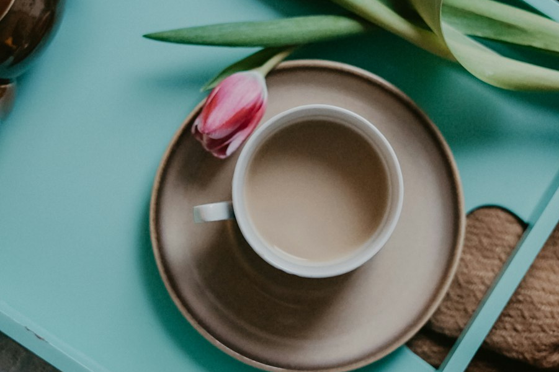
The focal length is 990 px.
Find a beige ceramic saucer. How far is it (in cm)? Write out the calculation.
Pixel: (290, 300)
Edges: (176, 302), (455, 174)
Apparent size = sqrt((455 - 176)^2 + (302 - 174)^2) = 307 px
True size ≈ 14.8 cm
Depth = focal length * true size / apparent size = 990 * 14.8 / 307 = 47.7 cm
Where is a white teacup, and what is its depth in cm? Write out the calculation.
Pixel: (314, 191)
Edges: (195, 221), (400, 168)
Apparent size = sqrt((400 - 195)^2 + (221 - 168)^2) = 212 px
True size ≈ 10.1 cm
Depth = focal length * true size / apparent size = 990 * 10.1 / 212 = 47.2 cm
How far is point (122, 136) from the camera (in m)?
0.502
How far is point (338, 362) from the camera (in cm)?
47.5
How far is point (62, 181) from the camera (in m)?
0.501
